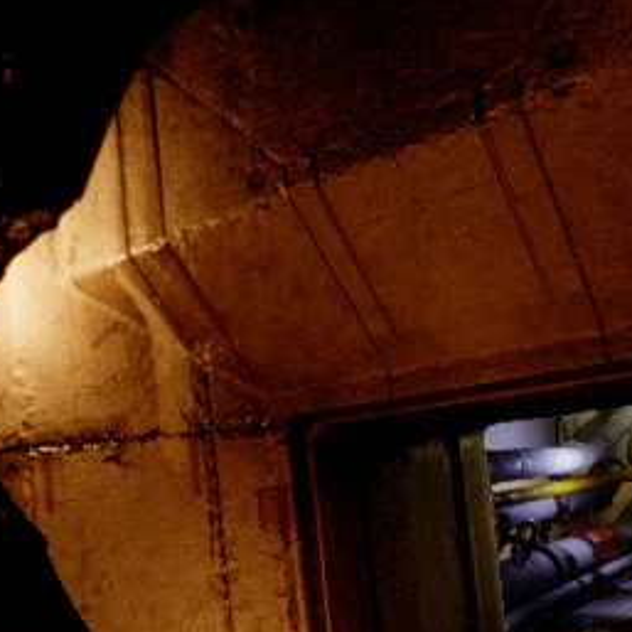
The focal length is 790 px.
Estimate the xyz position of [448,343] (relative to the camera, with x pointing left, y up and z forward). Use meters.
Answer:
(-0.50, -0.11, 2.95)

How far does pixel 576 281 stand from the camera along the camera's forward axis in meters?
2.60

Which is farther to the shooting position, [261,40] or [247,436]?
[247,436]

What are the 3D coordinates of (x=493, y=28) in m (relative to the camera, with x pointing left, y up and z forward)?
(-0.52, 0.82, 2.45)

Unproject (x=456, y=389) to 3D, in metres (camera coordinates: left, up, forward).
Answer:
(-0.54, -0.30, 3.03)

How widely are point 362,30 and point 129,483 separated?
2054 mm

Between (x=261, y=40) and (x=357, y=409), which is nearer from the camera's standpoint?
(x=261, y=40)

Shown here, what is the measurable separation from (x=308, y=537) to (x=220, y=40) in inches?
80.7

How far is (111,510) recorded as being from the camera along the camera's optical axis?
11.1ft

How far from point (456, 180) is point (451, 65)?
34cm

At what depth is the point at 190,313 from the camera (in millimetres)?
3398

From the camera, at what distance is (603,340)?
2656 mm

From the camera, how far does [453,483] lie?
15.0ft

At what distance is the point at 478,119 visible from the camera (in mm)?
2438

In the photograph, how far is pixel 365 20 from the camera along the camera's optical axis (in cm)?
273

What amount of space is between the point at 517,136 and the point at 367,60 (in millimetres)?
601

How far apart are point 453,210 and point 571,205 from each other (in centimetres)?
37

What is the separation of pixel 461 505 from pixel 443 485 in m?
0.19

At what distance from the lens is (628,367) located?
106 inches

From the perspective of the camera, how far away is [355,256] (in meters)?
2.89
